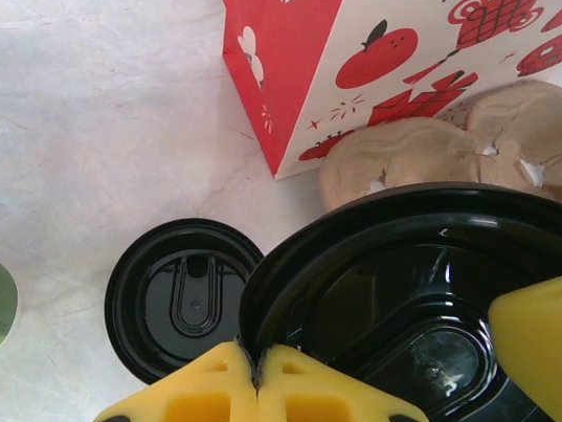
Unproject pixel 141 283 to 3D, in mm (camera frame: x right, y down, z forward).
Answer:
(-76, 40, 220)

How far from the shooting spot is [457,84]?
255 mm

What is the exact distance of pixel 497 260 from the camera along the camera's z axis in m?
0.107

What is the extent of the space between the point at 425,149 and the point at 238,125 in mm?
126

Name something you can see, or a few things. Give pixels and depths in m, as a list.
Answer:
- cardboard cup carrier (450, 153): 0.267 m
- round black lid (399, 278): 0.110 m
- red-and-white bag (365, 37): 0.169 m

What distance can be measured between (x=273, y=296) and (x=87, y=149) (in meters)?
0.221

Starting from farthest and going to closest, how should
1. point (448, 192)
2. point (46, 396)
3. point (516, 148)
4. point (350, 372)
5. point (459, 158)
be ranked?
point (516, 148)
point (459, 158)
point (46, 396)
point (350, 372)
point (448, 192)

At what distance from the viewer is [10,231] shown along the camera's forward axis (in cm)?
23.8

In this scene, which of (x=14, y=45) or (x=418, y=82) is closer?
(x=418, y=82)

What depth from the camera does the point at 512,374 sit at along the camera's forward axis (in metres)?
0.081

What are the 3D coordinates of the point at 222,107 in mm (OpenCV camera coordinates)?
(-42, -74, 293)

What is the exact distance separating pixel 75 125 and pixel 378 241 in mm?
245

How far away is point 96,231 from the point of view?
248 mm

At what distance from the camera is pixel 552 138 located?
30.3cm

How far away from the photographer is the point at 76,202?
0.251 metres

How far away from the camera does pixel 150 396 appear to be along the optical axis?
0.068 metres

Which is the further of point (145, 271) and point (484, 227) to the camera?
point (145, 271)

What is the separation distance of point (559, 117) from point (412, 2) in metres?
0.199
